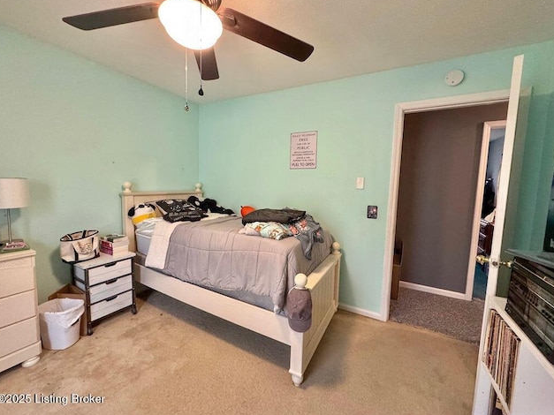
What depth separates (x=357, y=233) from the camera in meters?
2.39

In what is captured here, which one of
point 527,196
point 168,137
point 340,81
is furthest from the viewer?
point 168,137

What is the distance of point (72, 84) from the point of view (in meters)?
2.06

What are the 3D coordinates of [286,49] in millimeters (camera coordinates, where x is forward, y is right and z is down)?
(1303, 53, -862)

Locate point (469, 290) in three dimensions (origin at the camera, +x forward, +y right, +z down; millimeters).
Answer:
(2769, 2204, 955)

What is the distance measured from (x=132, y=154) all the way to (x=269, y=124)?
152 cm

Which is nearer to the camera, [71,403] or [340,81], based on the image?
[71,403]

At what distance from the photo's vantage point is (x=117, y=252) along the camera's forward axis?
218 cm

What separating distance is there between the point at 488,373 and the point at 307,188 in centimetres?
188

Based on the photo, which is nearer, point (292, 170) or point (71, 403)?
point (71, 403)

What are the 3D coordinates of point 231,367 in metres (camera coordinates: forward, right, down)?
(1.70, -0.32, 1.13)

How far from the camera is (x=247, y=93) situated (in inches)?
109

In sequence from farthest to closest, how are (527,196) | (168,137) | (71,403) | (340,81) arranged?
1. (168,137)
2. (340,81)
3. (527,196)
4. (71,403)

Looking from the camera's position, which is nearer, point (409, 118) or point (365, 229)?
point (365, 229)

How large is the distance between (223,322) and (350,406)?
1213mm

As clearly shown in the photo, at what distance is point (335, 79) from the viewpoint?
2334 millimetres

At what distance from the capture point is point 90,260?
206cm

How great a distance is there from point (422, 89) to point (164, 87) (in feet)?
8.59

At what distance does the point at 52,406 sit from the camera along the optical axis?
54.2 inches

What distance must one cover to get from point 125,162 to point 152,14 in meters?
1.74

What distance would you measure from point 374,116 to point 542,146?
1.17 meters

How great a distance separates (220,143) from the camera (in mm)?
3124

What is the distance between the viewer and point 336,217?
2.47m
